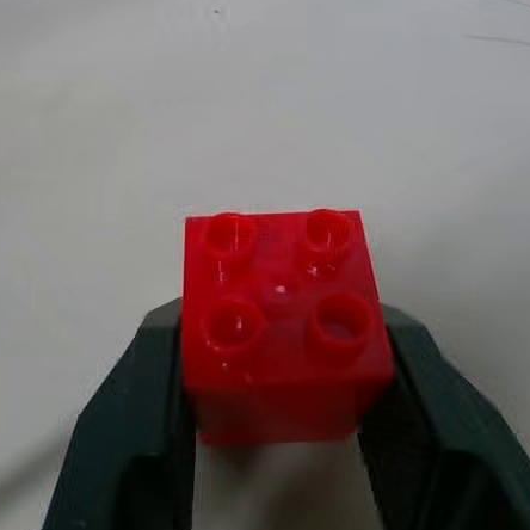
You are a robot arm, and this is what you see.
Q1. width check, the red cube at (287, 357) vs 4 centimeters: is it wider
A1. no

